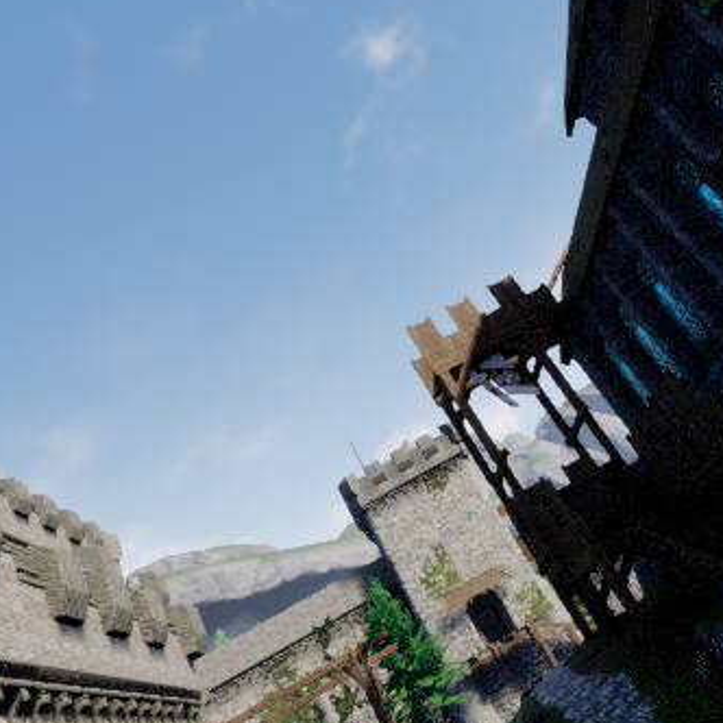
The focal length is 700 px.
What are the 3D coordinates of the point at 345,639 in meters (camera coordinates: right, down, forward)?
(-1.05, 22.57, 58.89)

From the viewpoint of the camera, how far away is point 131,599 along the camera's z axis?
79.0 feet

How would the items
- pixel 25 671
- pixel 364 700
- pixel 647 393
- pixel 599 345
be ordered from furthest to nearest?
pixel 364 700
pixel 599 345
pixel 647 393
pixel 25 671

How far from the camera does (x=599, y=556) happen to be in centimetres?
1943

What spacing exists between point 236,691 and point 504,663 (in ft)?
70.6

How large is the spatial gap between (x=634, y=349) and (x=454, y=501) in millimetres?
35249

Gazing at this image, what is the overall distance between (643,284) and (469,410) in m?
7.92

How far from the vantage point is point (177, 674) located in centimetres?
2515

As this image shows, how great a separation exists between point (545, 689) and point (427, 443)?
3816cm

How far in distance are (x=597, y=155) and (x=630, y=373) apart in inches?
361

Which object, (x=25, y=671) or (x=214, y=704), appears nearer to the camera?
(x=25, y=671)

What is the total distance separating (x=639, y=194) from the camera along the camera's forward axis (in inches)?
824

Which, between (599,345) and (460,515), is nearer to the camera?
(599,345)

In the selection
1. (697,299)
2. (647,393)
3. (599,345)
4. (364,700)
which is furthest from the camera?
(364,700)

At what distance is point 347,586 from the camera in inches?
2370

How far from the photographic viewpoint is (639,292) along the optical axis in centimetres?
2450

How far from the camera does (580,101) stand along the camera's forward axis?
26609mm

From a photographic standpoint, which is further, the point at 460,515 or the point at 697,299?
the point at 460,515

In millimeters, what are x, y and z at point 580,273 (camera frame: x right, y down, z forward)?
(9020, -3663, 27769)

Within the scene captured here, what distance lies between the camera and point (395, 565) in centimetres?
5806

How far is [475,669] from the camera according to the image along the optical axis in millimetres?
54151

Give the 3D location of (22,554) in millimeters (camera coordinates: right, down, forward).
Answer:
(-8686, 4917, 18920)

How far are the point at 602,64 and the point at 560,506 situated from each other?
16099 millimetres
